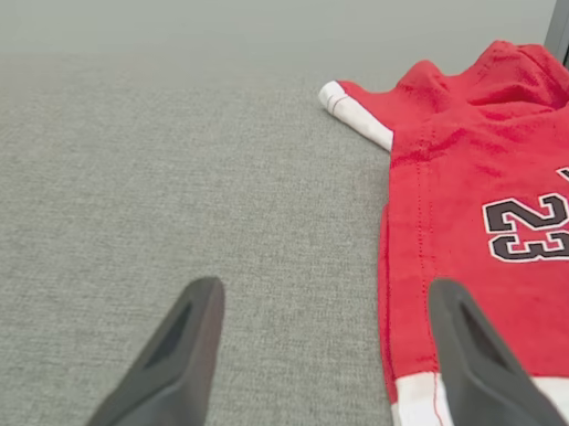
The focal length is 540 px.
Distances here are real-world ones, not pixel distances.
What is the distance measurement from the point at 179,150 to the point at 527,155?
0.167 meters

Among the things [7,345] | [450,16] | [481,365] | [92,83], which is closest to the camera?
[481,365]

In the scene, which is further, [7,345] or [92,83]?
[92,83]

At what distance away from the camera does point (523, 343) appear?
6.36 inches

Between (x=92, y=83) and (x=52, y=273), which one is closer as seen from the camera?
(x=52, y=273)

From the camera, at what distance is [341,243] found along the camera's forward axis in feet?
0.703

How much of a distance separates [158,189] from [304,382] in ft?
0.407

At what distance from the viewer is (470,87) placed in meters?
0.314

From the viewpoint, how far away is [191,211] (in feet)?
0.773

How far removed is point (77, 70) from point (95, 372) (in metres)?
0.271

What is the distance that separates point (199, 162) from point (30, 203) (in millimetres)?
75

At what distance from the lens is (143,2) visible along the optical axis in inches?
27.36

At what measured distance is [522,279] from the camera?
18.1 centimetres

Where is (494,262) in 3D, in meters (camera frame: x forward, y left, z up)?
(0.189, -0.077, -0.018)

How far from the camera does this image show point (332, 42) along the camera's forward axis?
2.216 feet

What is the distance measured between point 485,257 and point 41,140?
0.231 m

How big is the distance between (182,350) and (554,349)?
0.417 feet

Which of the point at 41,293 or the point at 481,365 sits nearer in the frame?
the point at 481,365

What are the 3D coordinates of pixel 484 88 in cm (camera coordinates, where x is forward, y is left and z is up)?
(30.7, -11.6, 7.2)

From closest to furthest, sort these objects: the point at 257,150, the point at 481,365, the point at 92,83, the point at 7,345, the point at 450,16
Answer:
the point at 481,365
the point at 7,345
the point at 257,150
the point at 92,83
the point at 450,16

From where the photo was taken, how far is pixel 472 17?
2.059 feet

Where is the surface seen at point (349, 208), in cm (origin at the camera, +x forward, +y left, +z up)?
(23.4, -2.9, 0.2)

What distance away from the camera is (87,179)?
0.260 metres
